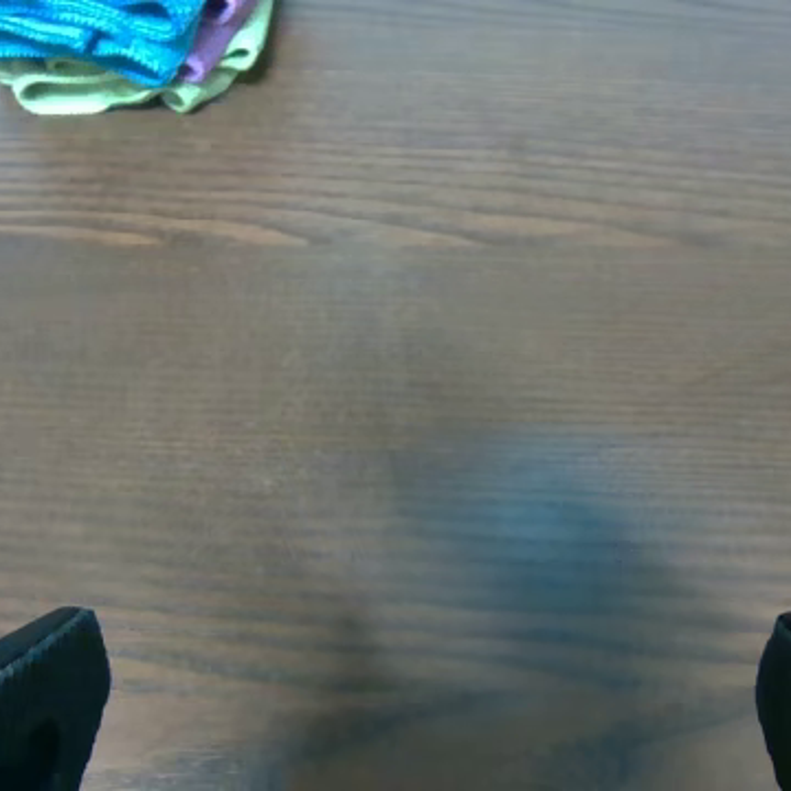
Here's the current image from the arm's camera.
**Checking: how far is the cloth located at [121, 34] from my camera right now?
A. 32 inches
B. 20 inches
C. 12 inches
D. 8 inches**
C

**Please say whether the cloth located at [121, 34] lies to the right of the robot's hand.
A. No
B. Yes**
A

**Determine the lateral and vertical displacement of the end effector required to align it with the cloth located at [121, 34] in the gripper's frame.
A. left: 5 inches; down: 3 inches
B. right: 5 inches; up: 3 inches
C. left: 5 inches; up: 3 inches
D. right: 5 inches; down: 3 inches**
C

